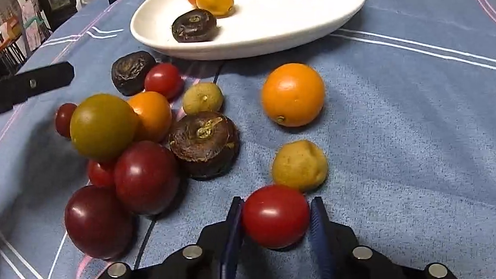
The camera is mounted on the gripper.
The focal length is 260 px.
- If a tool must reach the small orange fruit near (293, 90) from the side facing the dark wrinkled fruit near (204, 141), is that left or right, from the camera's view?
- left
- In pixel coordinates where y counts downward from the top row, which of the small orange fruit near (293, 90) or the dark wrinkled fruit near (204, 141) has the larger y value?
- the dark wrinkled fruit
